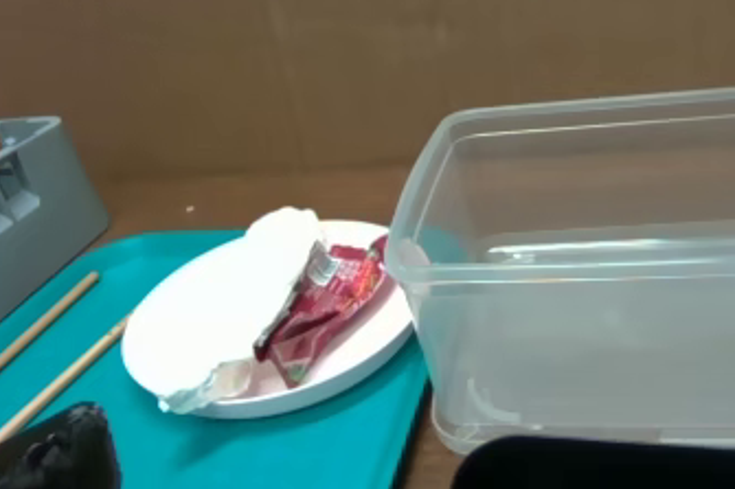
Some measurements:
<question>is the teal tray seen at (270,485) more right than the gripper fingers
Return JSON.</question>
<answer>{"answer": false}</answer>
<question>How far ahead of the fingertips, in the direction they point, is the teal tray? I need it in centimeters. Return JSON.</question>
<answer>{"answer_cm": 17.2}</answer>
<question>How far does the arm still need to advance before the fingertips are even with the round white plate seen at (183,303)? I need it in centimeters. Return JSON.</question>
<answer>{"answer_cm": 30.7}</answer>
<question>Need the vertical delta between the gripper's pointing axis and the teal tray in end-effector coordinates. I need it in centimeters. Return JSON. Count up as positive.</question>
<answer>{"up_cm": -19.7}</answer>
